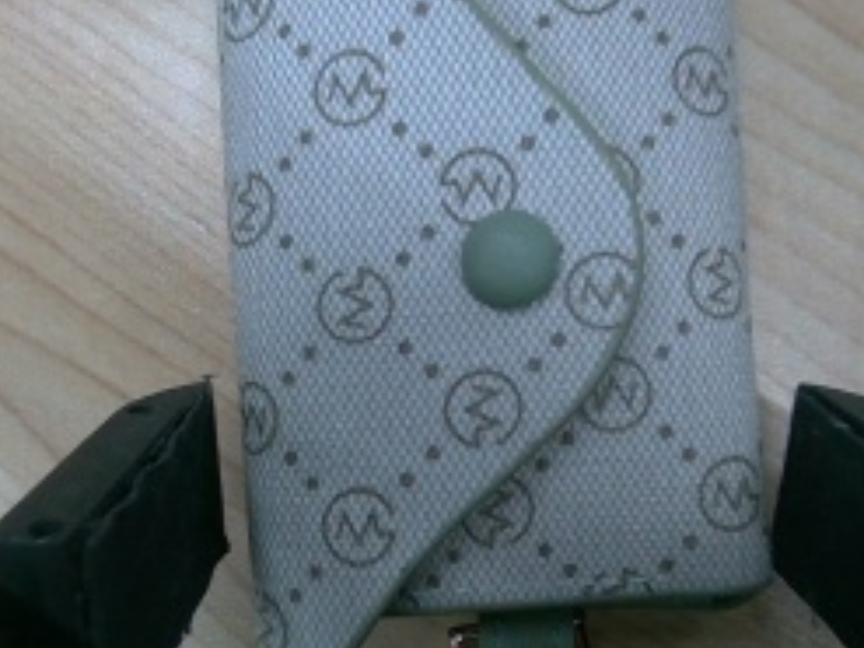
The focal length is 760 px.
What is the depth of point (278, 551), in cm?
8.5
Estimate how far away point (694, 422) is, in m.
0.085
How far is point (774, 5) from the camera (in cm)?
10.6
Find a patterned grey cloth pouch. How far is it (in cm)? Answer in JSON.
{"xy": [498, 355], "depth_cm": 8.1}
